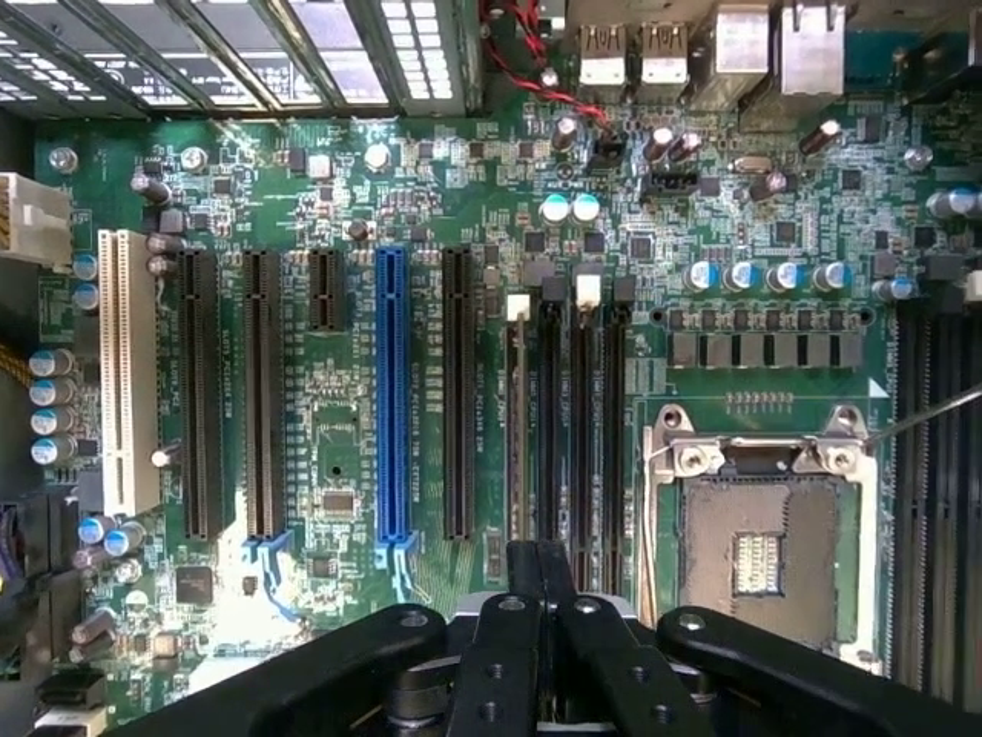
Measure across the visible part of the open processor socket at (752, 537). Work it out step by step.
Actual size ≈ 7.6 cm
Endpoints: (643, 537), (877, 539)
Size in the image = √((877 − 643)² + (539 − 537)²) = 234 px
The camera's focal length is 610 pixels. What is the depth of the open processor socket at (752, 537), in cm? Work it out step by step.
Distance = focal length × actual size ÷ size in the image = 610 × 7.6 ÷ 234 = 19.8 cm
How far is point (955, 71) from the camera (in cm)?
17.0
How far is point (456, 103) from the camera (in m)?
0.180
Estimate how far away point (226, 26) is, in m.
0.141
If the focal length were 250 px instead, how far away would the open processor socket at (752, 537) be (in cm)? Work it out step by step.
Distance = focal length × actual size ÷ size in the image = 250 × 7.6 ÷ 234 = 8.1 cm
